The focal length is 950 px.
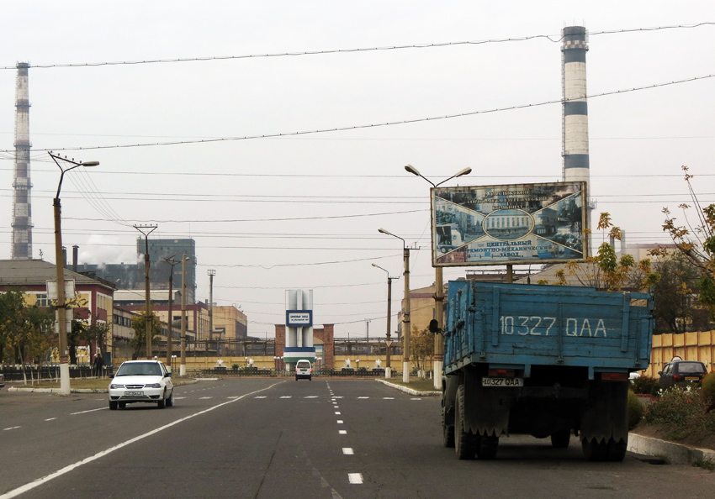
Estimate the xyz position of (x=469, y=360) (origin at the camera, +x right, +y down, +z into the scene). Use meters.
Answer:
(1.57, 1.56, 13.27)

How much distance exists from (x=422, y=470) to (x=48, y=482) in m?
4.92

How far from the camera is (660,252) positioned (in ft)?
69.6

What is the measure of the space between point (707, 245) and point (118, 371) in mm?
20702

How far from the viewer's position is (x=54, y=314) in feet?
222

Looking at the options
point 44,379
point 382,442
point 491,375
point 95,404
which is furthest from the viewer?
point 44,379

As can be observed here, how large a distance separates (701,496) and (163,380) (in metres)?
22.4

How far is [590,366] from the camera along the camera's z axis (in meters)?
13.0

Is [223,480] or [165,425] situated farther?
[165,425]

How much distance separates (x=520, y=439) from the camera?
18.9m

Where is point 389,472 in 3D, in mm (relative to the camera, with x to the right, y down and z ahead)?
(435, 3002, 12734)

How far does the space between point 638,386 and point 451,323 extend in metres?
25.5

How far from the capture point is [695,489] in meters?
11.1

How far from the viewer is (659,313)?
68.2 meters

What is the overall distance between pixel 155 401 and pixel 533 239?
1539cm

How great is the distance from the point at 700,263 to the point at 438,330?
18.2ft

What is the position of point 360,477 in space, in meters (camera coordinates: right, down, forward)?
(0.04, 2.92, 12.12)

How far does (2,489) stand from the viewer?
10.8 m

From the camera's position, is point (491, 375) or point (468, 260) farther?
point (468, 260)

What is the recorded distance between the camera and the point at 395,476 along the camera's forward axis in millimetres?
12234

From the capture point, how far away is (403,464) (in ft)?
45.0

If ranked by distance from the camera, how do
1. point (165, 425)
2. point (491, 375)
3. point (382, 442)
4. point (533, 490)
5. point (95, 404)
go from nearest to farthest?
point (533, 490)
point (491, 375)
point (382, 442)
point (165, 425)
point (95, 404)

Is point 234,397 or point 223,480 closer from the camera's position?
point 223,480
